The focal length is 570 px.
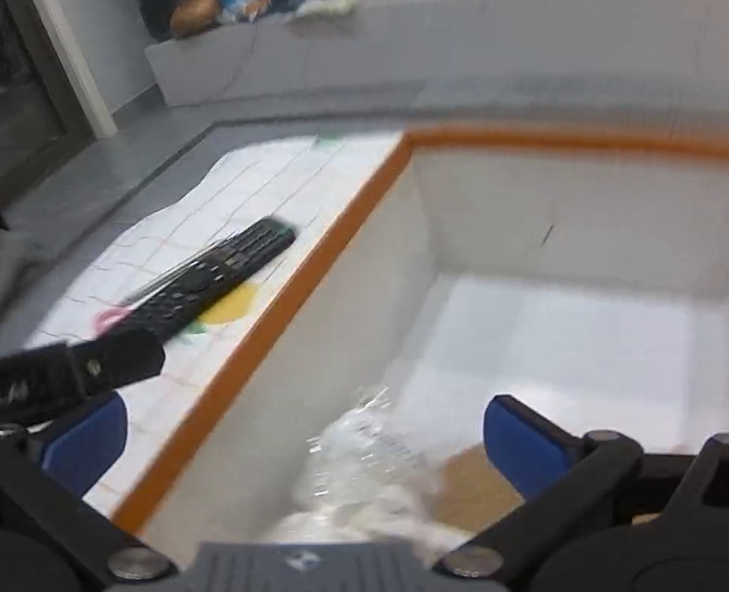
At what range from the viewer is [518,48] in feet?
4.996

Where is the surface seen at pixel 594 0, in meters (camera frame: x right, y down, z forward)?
(0.653, -0.793, 1.316)

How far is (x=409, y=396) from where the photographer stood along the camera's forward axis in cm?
32.9

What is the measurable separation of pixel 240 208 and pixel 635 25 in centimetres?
132.5

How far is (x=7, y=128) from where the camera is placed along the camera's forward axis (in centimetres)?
191.5

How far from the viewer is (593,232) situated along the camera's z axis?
328mm

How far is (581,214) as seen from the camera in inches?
12.78

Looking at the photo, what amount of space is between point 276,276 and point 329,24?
5.074 ft

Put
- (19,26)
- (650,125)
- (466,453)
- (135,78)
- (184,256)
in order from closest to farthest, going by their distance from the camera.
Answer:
(466,453)
(184,256)
(650,125)
(19,26)
(135,78)

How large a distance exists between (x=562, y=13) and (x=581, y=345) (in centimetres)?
140.8

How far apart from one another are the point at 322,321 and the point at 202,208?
1.212 feet

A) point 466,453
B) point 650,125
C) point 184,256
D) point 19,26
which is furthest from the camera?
point 19,26

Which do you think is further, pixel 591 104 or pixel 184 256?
pixel 591 104

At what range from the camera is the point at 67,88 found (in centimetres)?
204.0

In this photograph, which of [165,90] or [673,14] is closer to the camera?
[673,14]

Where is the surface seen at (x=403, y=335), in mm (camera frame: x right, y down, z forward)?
(25, 25, 356)

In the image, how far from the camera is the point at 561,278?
35.8cm

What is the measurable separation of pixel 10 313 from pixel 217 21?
4.353ft

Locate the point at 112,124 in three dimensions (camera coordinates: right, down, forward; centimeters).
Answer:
(-106.8, -72.8, 217.3)

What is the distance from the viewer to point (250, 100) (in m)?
2.012

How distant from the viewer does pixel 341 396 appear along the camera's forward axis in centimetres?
29.0

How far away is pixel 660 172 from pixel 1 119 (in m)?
2.374

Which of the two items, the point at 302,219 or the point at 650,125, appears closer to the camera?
the point at 302,219
